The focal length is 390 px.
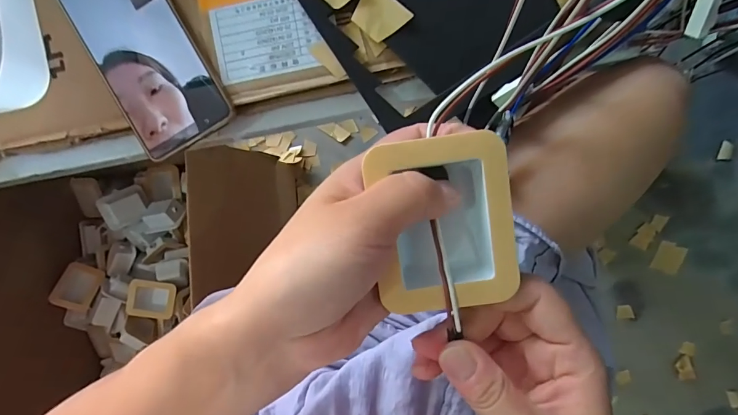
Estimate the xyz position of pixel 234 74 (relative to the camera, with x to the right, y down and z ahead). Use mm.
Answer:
(-106, -104, 308)

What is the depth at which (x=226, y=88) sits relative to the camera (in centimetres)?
30.7

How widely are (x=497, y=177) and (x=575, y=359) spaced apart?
94 mm

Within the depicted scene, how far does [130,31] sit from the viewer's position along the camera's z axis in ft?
0.98

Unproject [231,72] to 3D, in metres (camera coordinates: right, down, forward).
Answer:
(-0.108, -0.106, 0.308)

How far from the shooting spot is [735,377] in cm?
88.8

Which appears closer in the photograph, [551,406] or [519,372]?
[551,406]

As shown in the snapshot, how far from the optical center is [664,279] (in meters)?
0.88

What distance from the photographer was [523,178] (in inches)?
11.76

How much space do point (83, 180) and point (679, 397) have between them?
134.5 centimetres

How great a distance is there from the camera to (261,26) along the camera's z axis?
0.30m

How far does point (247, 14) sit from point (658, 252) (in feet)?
3.16

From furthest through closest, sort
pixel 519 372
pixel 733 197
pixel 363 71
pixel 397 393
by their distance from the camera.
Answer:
pixel 733 197 > pixel 363 71 > pixel 397 393 > pixel 519 372

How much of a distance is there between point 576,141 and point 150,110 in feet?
1.07

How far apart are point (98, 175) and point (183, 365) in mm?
732

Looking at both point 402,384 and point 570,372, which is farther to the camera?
point 402,384

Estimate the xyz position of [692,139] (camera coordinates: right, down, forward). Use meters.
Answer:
(0.709, -0.149, 0.857)

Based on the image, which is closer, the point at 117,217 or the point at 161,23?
the point at 161,23

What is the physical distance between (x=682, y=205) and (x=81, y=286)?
1.26 meters

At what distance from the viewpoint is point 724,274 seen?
34.69 inches

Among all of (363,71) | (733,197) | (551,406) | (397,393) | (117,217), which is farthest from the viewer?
(733,197)

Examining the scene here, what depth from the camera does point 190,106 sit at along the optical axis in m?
0.30

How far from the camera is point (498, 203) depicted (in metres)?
0.18
